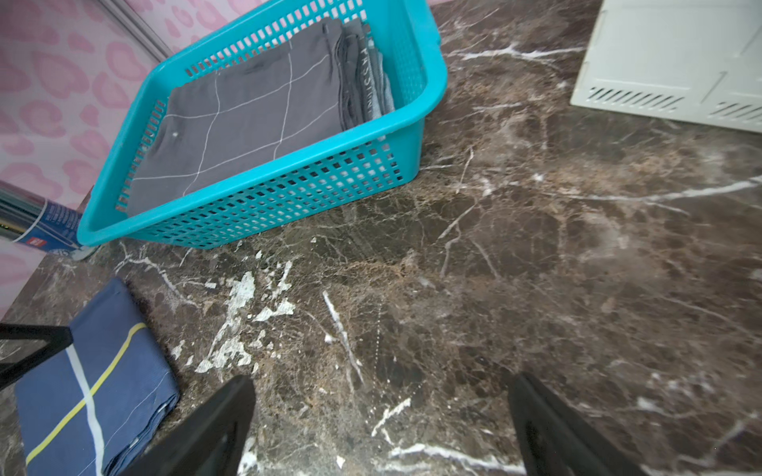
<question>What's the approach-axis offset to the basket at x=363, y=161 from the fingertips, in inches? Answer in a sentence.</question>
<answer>Only counting the approach direction, the basket at x=363, y=161 is forward of the fingertip plane by 6.4 inches.</answer>
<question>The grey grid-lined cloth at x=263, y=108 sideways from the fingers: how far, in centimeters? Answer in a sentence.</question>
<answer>The left/right gap between the gripper fingers and the grey grid-lined cloth at x=263, y=108 measures 12.6 centimeters left.</answer>
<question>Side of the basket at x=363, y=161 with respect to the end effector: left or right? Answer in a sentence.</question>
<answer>For alignment with the basket at x=363, y=161, the direction of travel is left.</answer>
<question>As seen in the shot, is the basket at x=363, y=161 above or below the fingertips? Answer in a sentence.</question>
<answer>In the shot, the basket at x=363, y=161 is above the fingertips.</answer>
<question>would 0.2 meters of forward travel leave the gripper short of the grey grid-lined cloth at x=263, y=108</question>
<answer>Yep</answer>
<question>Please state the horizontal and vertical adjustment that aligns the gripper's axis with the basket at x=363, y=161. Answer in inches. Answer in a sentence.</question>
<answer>The sideways and vertical offset from the gripper's axis to the basket at x=363, y=161 is 0.5 inches left and 1.7 inches up.</answer>
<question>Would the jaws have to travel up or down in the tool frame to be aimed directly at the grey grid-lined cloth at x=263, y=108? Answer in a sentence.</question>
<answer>To aim directly at the grey grid-lined cloth at x=263, y=108, the end effector must shift, in its own frame, up.</answer>
